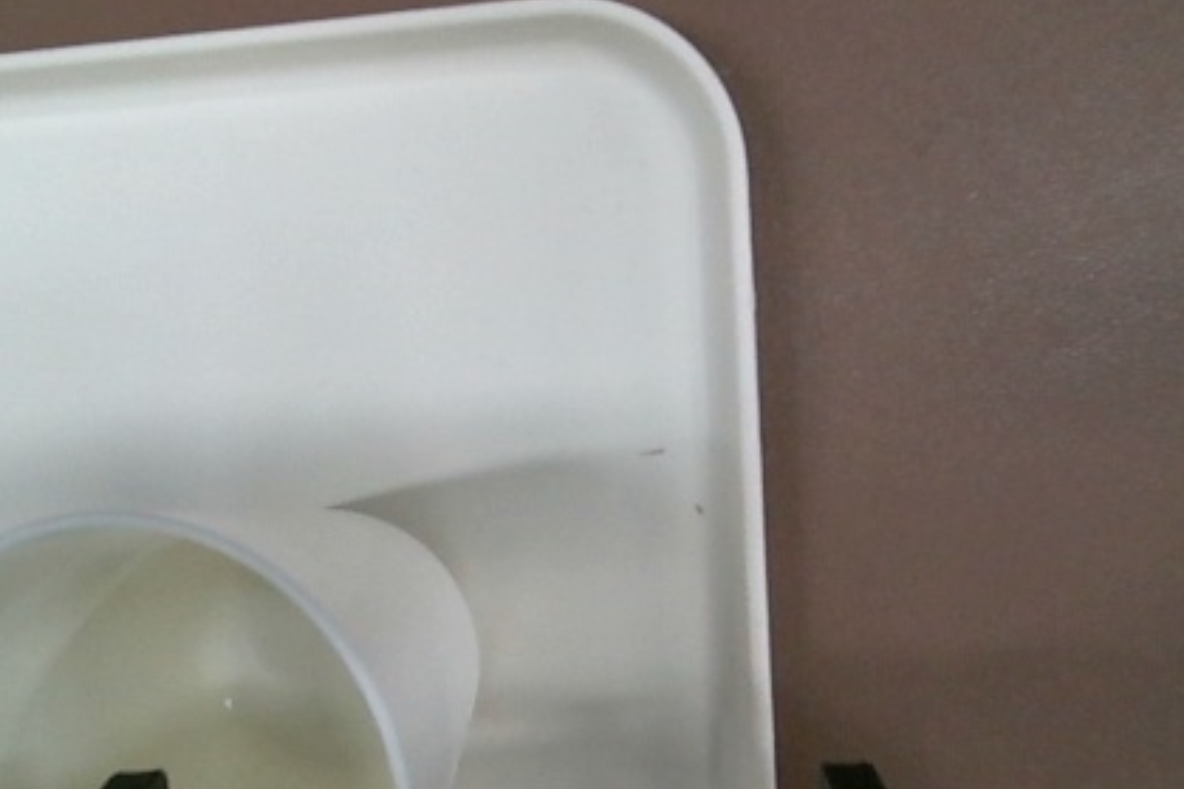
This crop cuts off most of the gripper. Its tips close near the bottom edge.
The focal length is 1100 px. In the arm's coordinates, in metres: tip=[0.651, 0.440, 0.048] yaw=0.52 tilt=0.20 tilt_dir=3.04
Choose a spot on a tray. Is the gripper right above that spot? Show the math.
Tray: at (411, 270)
Where the gripper would land: (546, 700)
Error right in the picture ≈ -0.025 m
Error up in the picture ≈ 0.083 m
Picture right, in the arm's axes = (cos(yaw), sin(yaw)) = (cos(0.52), sin(0.52)) = (0.868, 0.497)
Picture up, in the arm's axes = (-sin(yaw), cos(yaw)) = (-0.497, 0.868)
Move = error right × picture right + error up × picture up = -0.025 × (0.868, 0.497) + 0.083 × (-0.497, 0.868) = (-0.063, 0.060) m
Target = tip + move = (0.651, 0.440) + (-0.063, 0.060) = (0.588, 0.500) m
Length of the move = √((-0.063)² + 0.060²) = 0.087 m
Lined up (within 0.02 m)? 0.087 ≥ 0.02, so no
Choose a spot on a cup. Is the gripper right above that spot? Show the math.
Cup: at (286, 665)
Where the gripper would land: (546, 700)
Error right in the picture ≈ -0.052 m
Error up in the picture ≈ 0.006 m
Picture right, in the arm's axes = (cos(yaw), sin(yaw)) = (cos(0.52), sin(0.52)) = (0.868, 0.497)
Picture up, in the arm's axes = (-sin(yaw), cos(yaw)) = (-0.497, 0.868)
Move = error right × picture right + error up × picture up = -0.052 × (0.868, 0.497) + 0.006 × (-0.497, 0.868) = (-0.048, -0.021) m
Target = tip + move = (0.651, 0.440) + (-0.048, -0.021) = (0.603, 0.419) m
Length of the move = √((-0.048)² + (-0.021)²) = 0.052 m
Lined up (within 0.02 m)? 0.052 ≥ 0.02, so no
